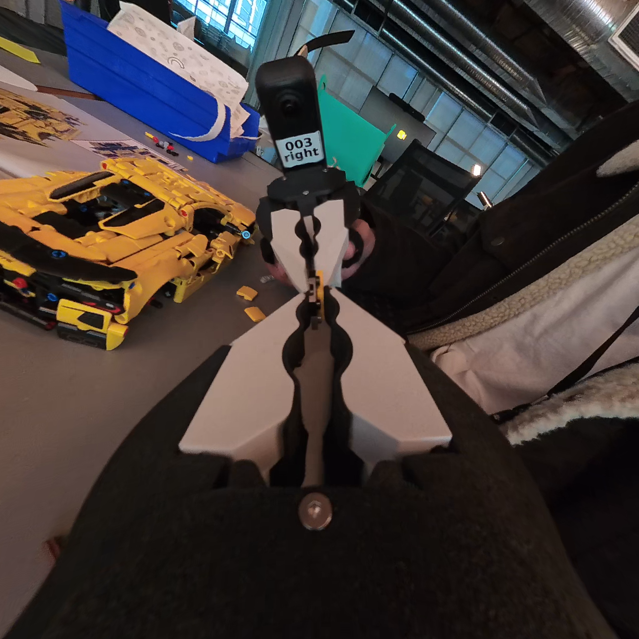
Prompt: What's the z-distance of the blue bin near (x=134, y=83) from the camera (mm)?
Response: 477 mm.

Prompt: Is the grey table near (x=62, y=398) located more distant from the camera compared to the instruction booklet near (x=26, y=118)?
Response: No.

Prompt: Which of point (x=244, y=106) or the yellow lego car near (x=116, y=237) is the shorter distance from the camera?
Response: The yellow lego car near (x=116, y=237).

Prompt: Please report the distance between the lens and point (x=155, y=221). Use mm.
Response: 196 mm.

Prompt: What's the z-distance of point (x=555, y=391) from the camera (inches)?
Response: 10.3 in.

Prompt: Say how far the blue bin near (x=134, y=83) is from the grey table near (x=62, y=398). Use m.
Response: 0.587 m.

